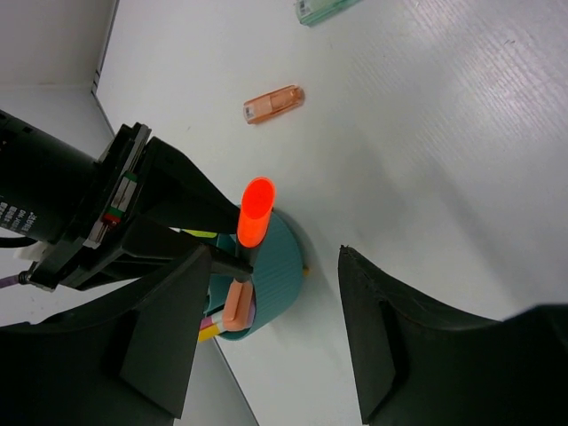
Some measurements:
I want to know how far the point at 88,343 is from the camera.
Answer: approximately 61 millimetres
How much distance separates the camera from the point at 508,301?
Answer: approximately 277 millimetres
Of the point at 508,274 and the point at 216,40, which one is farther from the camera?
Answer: the point at 216,40
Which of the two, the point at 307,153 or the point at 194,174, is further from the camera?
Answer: the point at 307,153
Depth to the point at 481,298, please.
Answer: approximately 291 millimetres
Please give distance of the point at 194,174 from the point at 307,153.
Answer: approximately 193 millimetres
